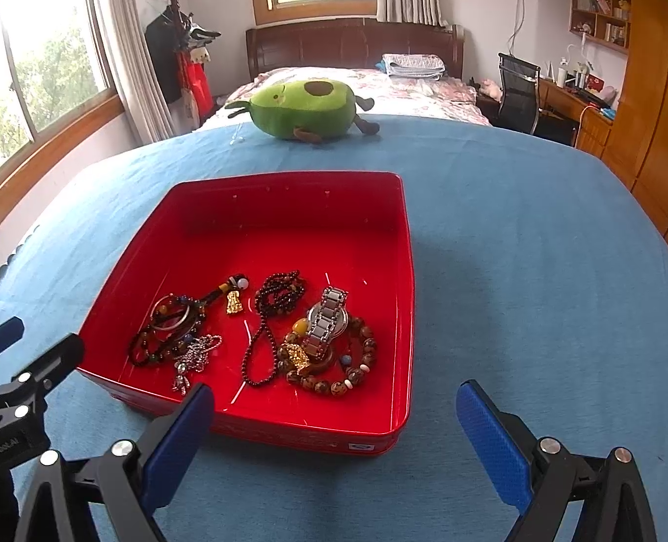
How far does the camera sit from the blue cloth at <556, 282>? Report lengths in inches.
Roughly 10.1in from the viewpoint.
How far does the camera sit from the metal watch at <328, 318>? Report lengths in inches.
Roughly 8.8in from the viewpoint.
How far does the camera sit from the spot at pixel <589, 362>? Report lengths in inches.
Roughly 7.6in from the viewpoint.
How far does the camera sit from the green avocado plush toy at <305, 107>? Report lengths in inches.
Roughly 17.1in from the viewpoint.
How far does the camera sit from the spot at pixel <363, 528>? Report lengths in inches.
Roughly 5.5in from the viewpoint.
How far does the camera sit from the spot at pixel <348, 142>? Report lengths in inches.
Roughly 18.5in from the viewpoint.
